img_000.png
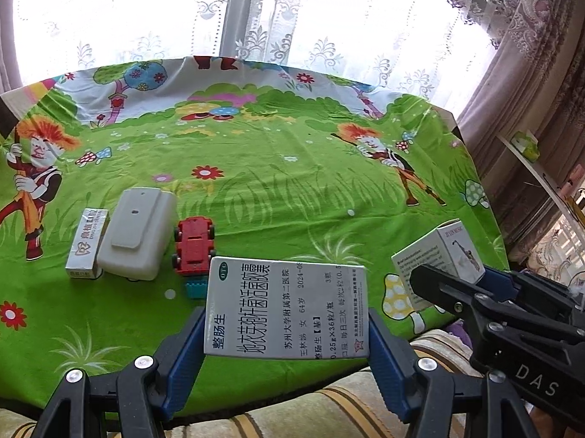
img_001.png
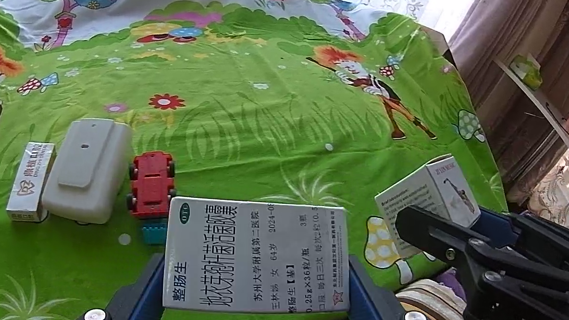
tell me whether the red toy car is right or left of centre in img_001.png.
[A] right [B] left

[B]

